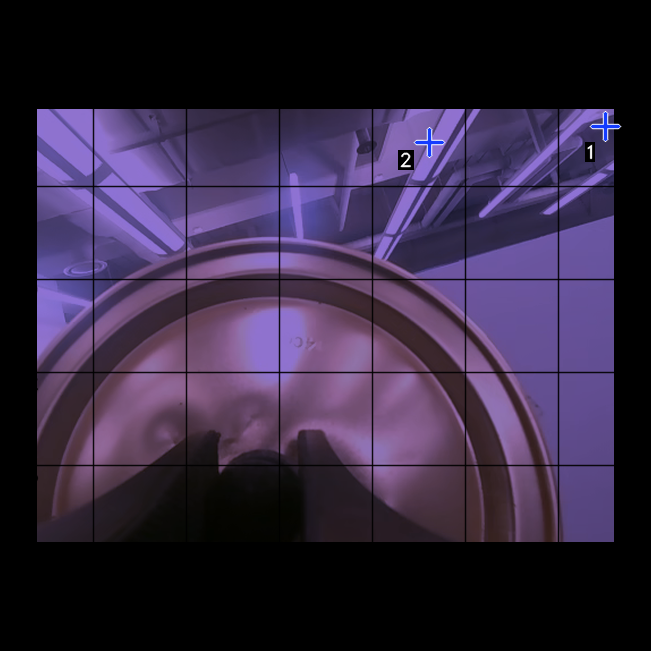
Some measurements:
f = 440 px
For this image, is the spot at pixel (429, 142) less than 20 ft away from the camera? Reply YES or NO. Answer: YES
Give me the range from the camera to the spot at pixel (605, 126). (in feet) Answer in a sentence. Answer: The spot at pixel (605, 126) appears at a camera distance of 14.7 ft.
